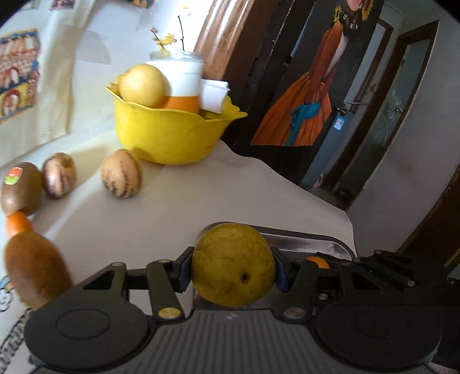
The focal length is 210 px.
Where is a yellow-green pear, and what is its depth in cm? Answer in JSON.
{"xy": [233, 265], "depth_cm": 10.6}
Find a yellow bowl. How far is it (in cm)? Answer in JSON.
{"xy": [170, 135], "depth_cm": 24.5}
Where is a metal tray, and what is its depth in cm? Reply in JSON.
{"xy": [305, 242], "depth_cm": 25.1}
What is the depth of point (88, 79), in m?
0.224
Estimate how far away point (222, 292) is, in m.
0.105
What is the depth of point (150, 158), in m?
0.275
